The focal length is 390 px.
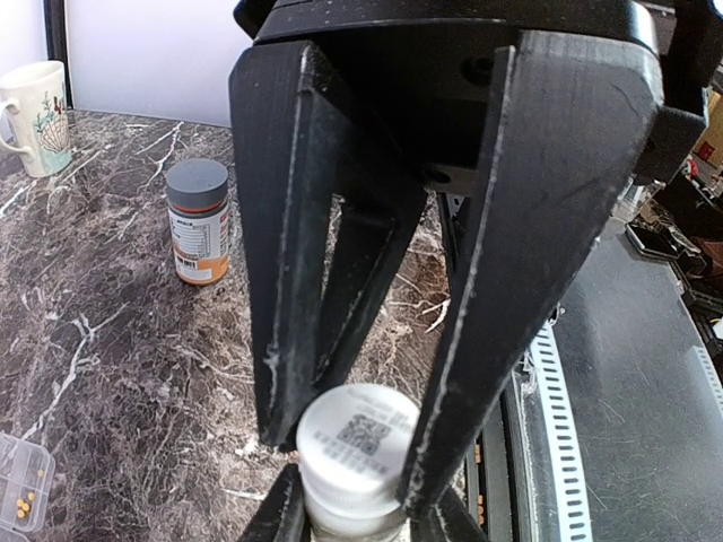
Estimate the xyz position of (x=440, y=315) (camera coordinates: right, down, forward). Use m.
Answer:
(0.089, 0.044, 0.386)

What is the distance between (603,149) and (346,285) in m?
0.068

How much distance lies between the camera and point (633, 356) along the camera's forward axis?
0.402 metres

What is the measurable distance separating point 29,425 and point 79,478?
0.207 ft

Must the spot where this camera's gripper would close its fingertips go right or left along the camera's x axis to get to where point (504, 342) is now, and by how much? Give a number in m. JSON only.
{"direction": "right", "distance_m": 0.018}

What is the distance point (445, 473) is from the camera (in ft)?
0.182

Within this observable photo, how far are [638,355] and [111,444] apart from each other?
58.1 cm

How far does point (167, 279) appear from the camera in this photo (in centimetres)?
34.1

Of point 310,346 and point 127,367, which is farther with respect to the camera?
point 127,367

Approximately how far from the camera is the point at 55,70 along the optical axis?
351 millimetres

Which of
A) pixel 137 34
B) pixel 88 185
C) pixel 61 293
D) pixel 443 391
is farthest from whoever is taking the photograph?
pixel 137 34

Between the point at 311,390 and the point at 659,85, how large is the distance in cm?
8.2

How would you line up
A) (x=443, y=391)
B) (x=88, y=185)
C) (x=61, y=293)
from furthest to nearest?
(x=88, y=185)
(x=61, y=293)
(x=443, y=391)

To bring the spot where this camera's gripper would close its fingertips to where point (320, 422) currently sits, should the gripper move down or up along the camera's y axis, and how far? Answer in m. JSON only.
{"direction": "up", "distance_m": 0.024}

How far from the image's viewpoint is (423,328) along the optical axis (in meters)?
0.369

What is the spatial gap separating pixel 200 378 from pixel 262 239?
0.258 m

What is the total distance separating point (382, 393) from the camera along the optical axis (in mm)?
79

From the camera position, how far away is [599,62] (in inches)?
1.43

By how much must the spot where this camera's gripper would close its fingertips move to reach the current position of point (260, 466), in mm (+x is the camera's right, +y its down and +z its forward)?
(-68, 84, 156)

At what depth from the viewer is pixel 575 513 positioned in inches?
9.99

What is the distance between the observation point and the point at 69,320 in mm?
283

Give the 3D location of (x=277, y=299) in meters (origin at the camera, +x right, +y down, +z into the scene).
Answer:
(-0.013, 0.005, 0.066)

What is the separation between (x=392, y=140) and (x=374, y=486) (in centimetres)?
7.6

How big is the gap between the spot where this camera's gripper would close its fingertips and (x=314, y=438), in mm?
33

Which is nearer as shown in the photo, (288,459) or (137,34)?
(288,459)

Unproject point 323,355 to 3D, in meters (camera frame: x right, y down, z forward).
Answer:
(-0.006, 0.019, 0.088)
